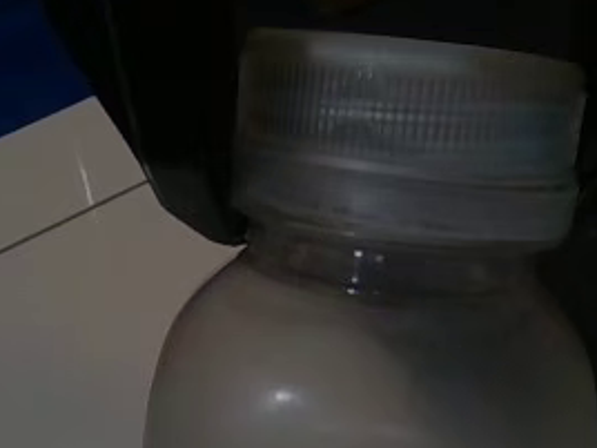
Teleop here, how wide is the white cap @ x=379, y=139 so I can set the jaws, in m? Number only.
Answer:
0.018
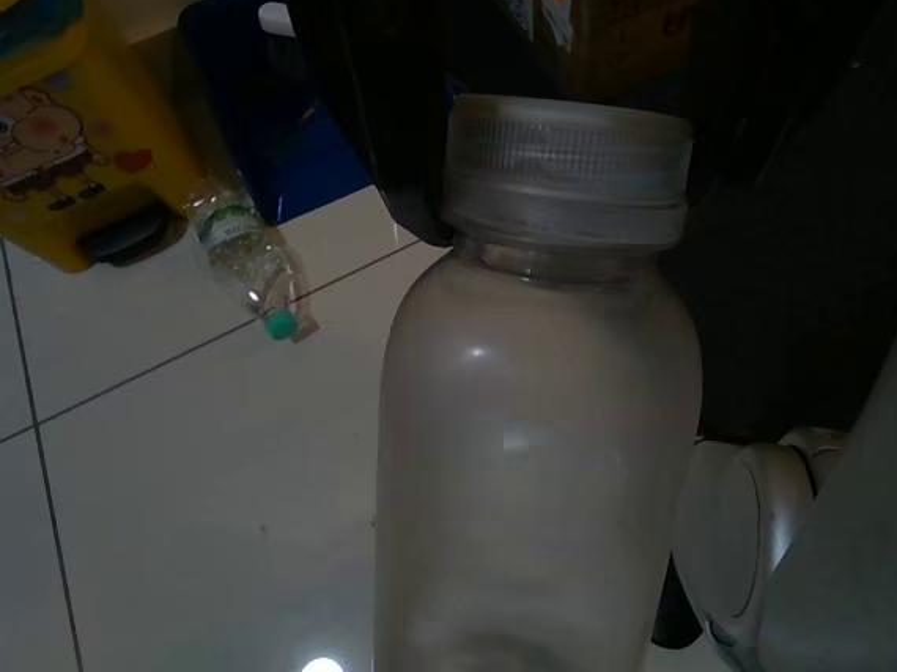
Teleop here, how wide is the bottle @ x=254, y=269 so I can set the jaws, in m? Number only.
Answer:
0.063
